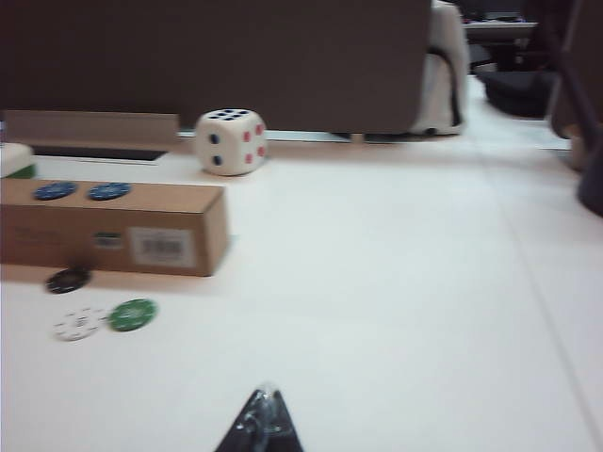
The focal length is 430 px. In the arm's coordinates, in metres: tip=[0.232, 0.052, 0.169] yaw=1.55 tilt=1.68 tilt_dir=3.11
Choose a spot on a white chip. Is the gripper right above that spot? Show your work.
White chip: pixel (82, 322)
Spot straight below the gripper: below the image
Gap right in the image ≈ -0.182 m
Gap up in the image ≈ 0.211 m
Image right, in the arm's axes = (cos(yaw), sin(yaw)) = (cos(1.55), sin(1.55)) = (0.021, 1.000)
Image up, in the arm's axes = (-sin(yaw), cos(yaw)) = (-1.000, 0.021)
Move = gap right · image right + gap up · image up = -0.182 · (0.021, 1.000) + 0.211 · (-1.000, 0.021) = (-0.215, -0.178) m
New position = tip + move = (0.232, 0.052) + (-0.215, -0.178) = (0.017, -0.126) m
Length of the move = √((-0.215)² + (-0.178)²) = 0.279 m
Lined up (within 0.02 m)? 0.279 ≥ 0.02, so no
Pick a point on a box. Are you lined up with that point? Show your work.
Box: pixel (162, 228)
Spot straight below the gripper: below the image
Gap right in the image ≈ -0.131 m
Gap up in the image ≈ 0.279 m
Image right, in the arm's axes = (cos(yaw), sin(yaw)) = (cos(1.55), sin(1.55)) = (0.021, 1.000)
Image up, in the arm's axes = (-sin(yaw), cos(yaw)) = (-1.000, 0.021)
Move = gap right · image right + gap up · image up = -0.131 · (0.021, 1.000) + 0.279 · (-1.000, 0.021) = (-0.282, -0.125) m
New position = tip + move = (0.232, 0.052) + (-0.282, -0.125) = (-0.050, -0.073) m
Length of the move = √((-0.282)² + (-0.125)²) = 0.308 m
Lined up (within 0.02 m)? 0.308 ≥ 0.02, so no
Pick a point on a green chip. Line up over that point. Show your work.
Green chip: pixel (133, 314)
Spot straight below the gripper: below the image
Gap right in the image ≈ -0.145 m
Gap up in the image ≈ 0.220 m
Image right, in the arm's axes = (cos(yaw), sin(yaw)) = (cos(1.55), sin(1.55)) = (0.021, 1.000)
Image up, in the arm's axes = (-sin(yaw), cos(yaw)) = (-1.000, 0.021)
Move = gap right · image right + gap up · image up = -0.145 · (0.021, 1.000) + 0.220 · (-1.000, 0.021) = (-0.223, -0.140) m
New position = tip + move = (0.232, 0.052) + (-0.223, -0.140) = (0.009, -0.088) m
Length of the move = √((-0.223)² + (-0.140)²) = 0.263 m
Lined up before the move (within 0.02 m)? 0.263 ≥ 0.02, so no
